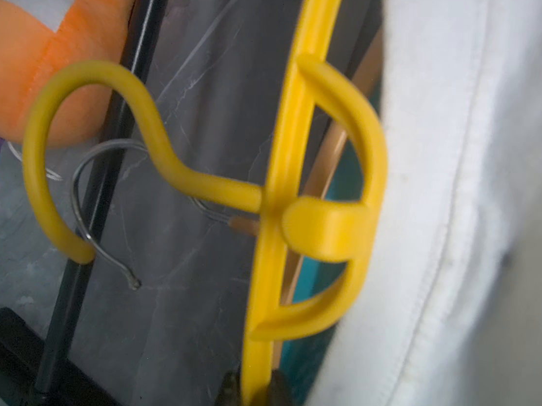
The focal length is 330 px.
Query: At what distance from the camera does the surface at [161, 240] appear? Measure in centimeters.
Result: Roughly 25.3 cm.
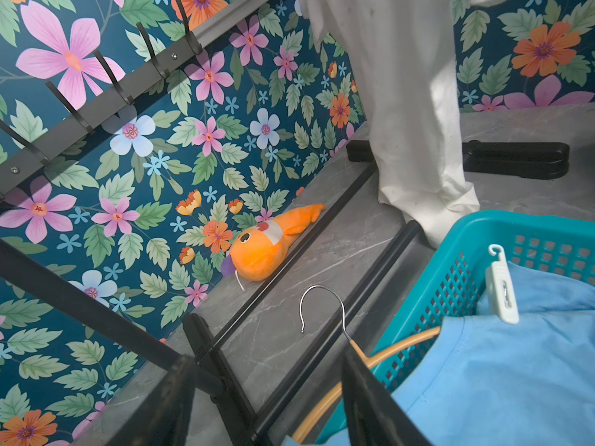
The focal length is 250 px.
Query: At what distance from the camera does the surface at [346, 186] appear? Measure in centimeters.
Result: Roughly 62.7 cm.
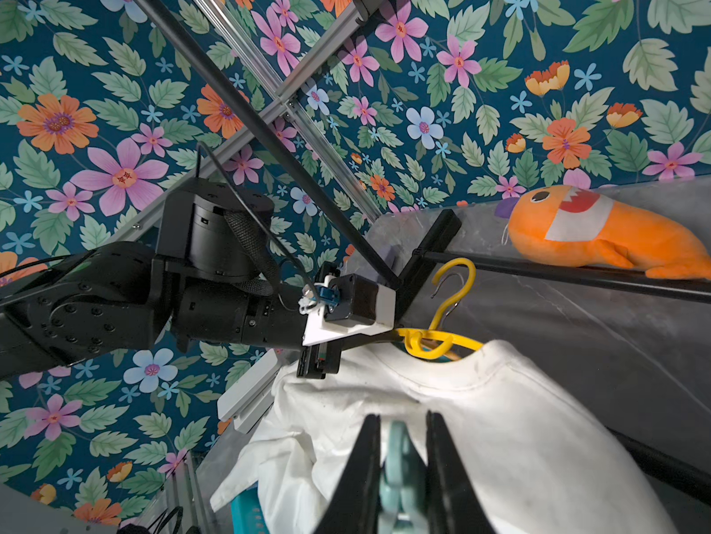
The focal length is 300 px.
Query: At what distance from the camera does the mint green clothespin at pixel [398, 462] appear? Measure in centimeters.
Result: Roughly 7.4 cm.
